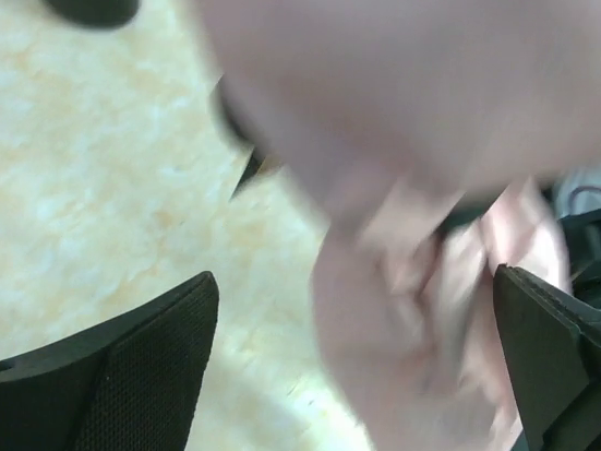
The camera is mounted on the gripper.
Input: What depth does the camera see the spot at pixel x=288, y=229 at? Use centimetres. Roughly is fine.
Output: 49 cm
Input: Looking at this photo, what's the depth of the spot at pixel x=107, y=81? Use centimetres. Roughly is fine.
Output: 51 cm
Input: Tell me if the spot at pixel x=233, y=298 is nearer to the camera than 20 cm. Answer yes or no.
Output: No
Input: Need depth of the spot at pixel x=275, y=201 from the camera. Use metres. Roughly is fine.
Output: 0.50 m
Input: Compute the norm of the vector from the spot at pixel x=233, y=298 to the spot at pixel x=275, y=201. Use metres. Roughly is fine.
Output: 0.11 m
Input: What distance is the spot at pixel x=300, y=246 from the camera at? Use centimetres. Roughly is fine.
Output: 48 cm
